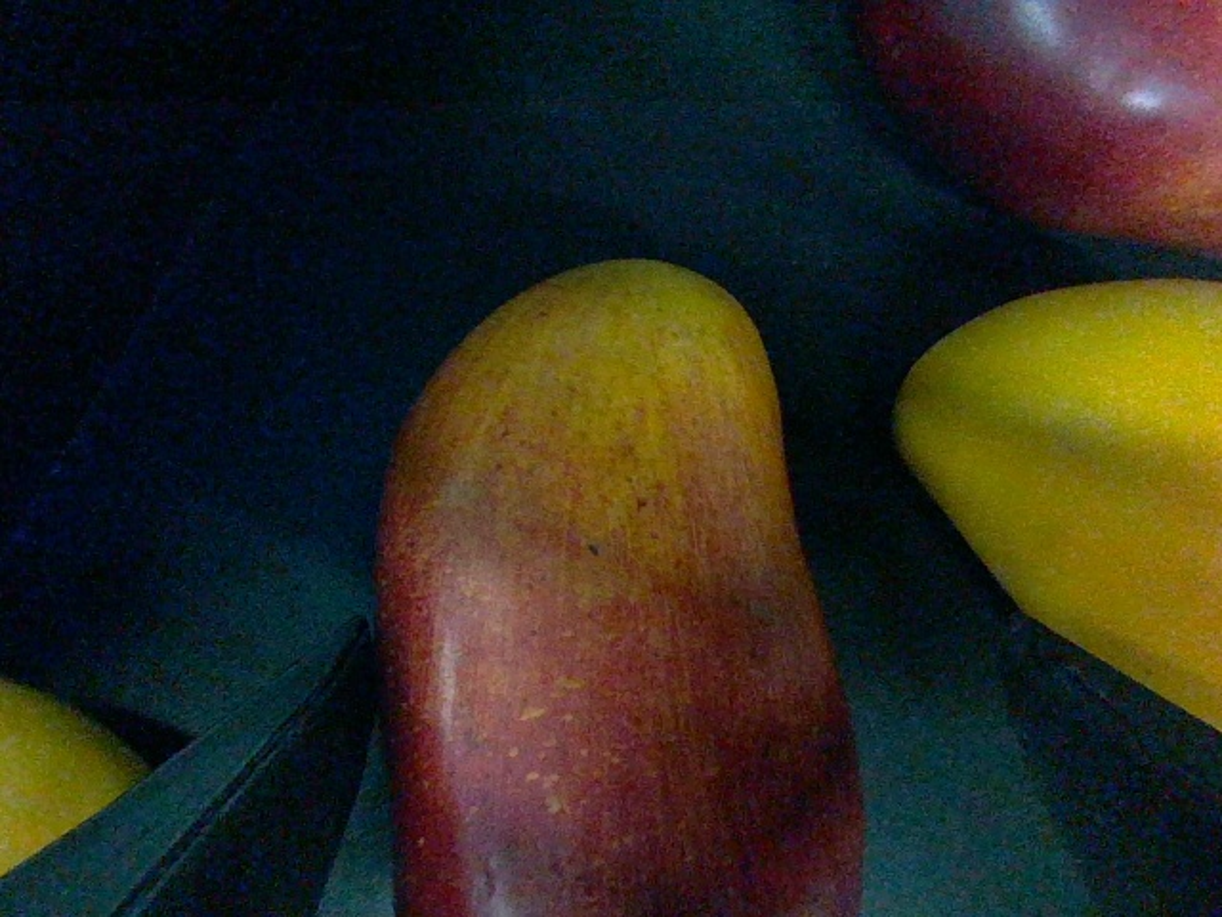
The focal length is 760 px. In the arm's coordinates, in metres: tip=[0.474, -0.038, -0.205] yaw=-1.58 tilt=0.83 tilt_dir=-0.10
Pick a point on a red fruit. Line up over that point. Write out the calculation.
Red fruit: at (1070, 98)
Going straight down, the gripper lands at: (671, 638)
Gap right in the image ~ 0.056 m
Gap up in the image ~ 0.077 m
Image right, in the arm's axes = (cos(yaw), sin(yaw)) = (cos(-1.58), sin(-1.58)) = (-0.009, -1.000)
Image up, in the arm's axes = (-sin(yaw), cos(yaw)) = (1.000, -0.009)
Move = gap right * image right + gap up * image up = 0.056 * (-0.009, -1.000) + 0.077 * (1.000, -0.009) = (0.076, -0.057) m
Target = tip + move = (0.474, -0.038) + (0.076, -0.057) = (0.550, -0.095) m
Distance to move = sqrt(0.076**2 + (-0.057)**2) = 0.095 m
Lined up already (within 0.02 m)? 0.095 >= 0.02, so no
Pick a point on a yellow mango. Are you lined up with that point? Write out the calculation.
Yellow mango: at (1070, 461)
Going straight down, the gripper lands at: (671, 638)
Gap right in the image ~ 0.052 m
Gap up in the image ~ 0.023 m
Image right, in the arm's axes = (cos(yaw), sin(yaw)) = (cos(-1.58), sin(-1.58)) = (-0.009, -1.000)
Image up, in the arm's axes = (-sin(yaw), cos(yaw)) = (1.000, -0.009)
Move = gap right * image right + gap up * image up = 0.052 * (-0.009, -1.000) + 0.023 * (1.000, -0.009) = (0.023, -0.052) m
Target = tip + move = (0.474, -0.038) + (0.023, -0.052) = (0.497, -0.090) m
Distance to move = sqrt(0.023**2 + (-0.052)**2) = 0.057 m
Lined up (within 0.02 m)? 0.057 >= 0.02, so no
